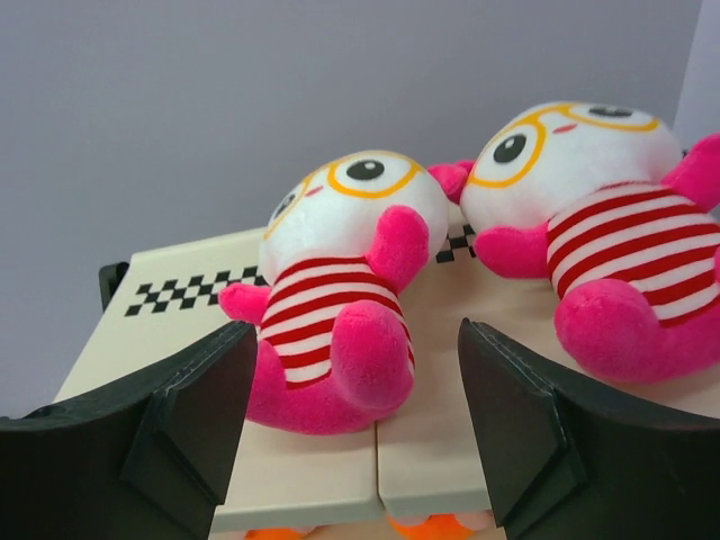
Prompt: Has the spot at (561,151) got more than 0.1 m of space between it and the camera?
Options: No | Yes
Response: Yes

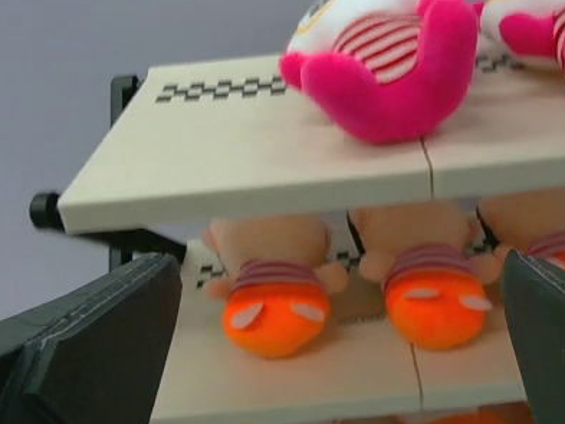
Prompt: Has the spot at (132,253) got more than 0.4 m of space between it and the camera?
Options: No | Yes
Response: Yes

